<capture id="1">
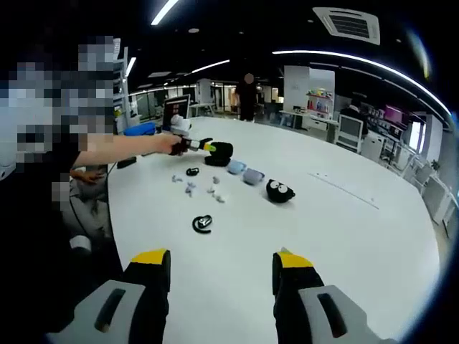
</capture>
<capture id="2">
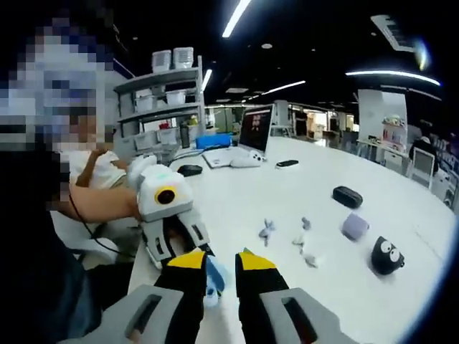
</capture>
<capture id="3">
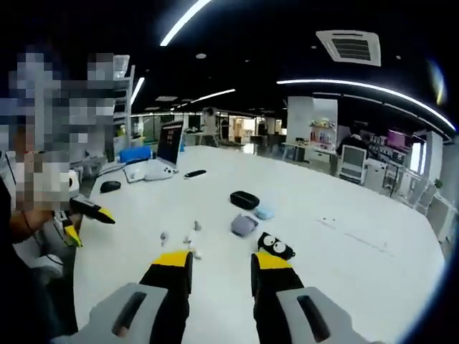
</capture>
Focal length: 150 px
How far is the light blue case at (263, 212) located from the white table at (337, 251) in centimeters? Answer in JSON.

{"estimate_cm": 21.3}

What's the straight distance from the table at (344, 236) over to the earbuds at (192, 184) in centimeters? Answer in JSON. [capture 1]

{"estimate_cm": 40.6}

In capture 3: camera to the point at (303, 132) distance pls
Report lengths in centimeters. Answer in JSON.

{"estimate_cm": 408.8}

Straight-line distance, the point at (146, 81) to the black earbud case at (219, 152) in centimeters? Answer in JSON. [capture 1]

{"estimate_cm": 630.5}

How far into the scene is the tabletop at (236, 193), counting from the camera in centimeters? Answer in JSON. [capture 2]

{"estimate_cm": 39.2}

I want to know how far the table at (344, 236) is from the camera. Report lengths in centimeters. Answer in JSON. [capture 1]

{"estimate_cm": 23.2}

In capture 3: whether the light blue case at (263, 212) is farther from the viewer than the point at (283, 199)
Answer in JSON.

{"estimate": false}

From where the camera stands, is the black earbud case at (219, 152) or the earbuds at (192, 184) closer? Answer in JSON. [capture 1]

{"estimate": "earbuds"}

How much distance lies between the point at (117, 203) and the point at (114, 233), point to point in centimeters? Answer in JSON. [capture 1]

{"estimate_cm": 12.0}

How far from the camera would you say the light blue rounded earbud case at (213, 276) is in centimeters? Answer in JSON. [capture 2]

{"estimate_cm": 13.4}

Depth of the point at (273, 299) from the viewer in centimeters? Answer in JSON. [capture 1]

{"estimate_cm": 15.9}

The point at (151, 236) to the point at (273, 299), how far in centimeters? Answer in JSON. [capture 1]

{"estimate_cm": 24.7}

